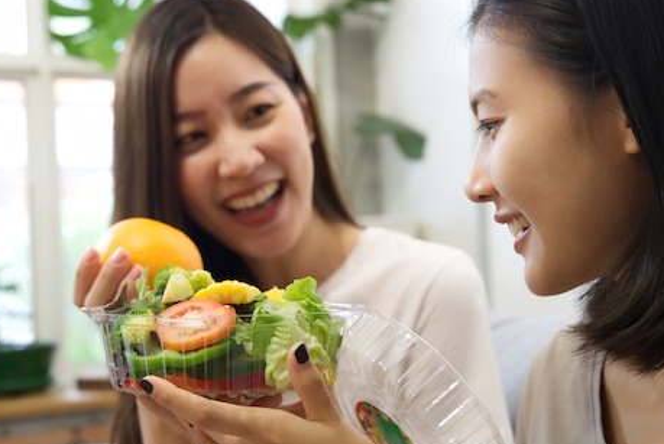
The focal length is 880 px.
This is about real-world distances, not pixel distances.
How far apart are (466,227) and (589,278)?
146 cm

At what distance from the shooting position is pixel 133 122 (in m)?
1.30

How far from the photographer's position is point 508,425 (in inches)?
46.4

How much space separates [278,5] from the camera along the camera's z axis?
2.89 meters

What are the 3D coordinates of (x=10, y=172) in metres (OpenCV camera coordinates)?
(-0.97, -0.15, 2.70)

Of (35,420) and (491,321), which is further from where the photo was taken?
(35,420)

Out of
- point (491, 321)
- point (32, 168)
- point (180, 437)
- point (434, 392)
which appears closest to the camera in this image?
point (434, 392)

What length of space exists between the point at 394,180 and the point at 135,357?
198 cm

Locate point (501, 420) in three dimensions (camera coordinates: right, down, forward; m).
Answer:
(0.23, 0.27, 1.18)

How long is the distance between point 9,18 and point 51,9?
210 millimetres

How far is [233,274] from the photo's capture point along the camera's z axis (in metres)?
1.42

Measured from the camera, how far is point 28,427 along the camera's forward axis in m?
2.25

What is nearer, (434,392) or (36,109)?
(434,392)

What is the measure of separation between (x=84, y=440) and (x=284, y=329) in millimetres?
1729

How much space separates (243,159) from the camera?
1.24 m

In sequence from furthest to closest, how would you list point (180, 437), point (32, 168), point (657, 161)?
point (32, 168) > point (180, 437) > point (657, 161)

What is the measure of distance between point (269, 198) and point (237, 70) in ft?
0.63

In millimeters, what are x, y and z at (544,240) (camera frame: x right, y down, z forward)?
(201, 18, 824)

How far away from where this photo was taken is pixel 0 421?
223 cm

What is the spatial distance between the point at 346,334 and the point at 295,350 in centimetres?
13

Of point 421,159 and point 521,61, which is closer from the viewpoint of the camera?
point 521,61

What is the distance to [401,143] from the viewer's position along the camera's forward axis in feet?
8.22

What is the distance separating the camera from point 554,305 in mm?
1815
